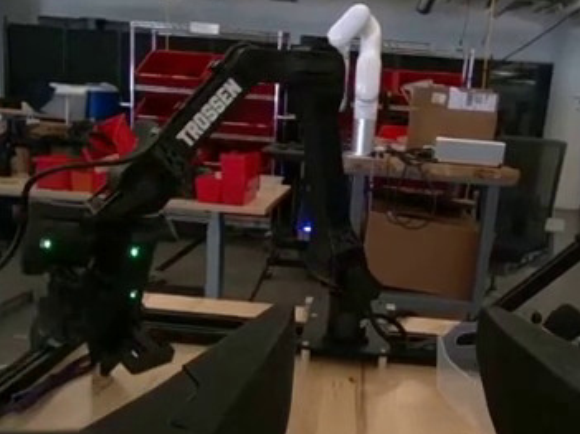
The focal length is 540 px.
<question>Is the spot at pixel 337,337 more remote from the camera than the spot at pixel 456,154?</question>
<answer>No.</answer>
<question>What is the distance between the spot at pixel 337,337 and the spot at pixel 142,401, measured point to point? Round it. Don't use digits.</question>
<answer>Seventy-one centimetres.</answer>
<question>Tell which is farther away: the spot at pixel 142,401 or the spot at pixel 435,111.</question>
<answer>The spot at pixel 435,111.</answer>
